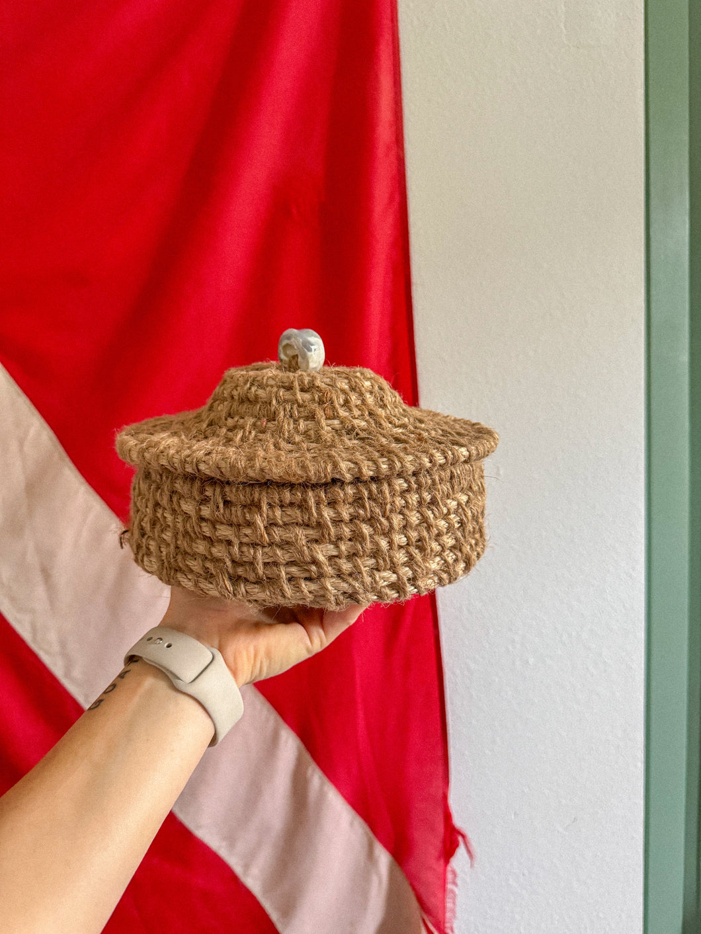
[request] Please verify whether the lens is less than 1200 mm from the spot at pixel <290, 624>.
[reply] yes
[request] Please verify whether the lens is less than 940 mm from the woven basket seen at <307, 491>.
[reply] yes
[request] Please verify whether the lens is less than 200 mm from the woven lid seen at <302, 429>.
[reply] no
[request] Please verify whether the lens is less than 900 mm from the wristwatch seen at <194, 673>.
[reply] yes
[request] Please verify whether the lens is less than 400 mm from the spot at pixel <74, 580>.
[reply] no
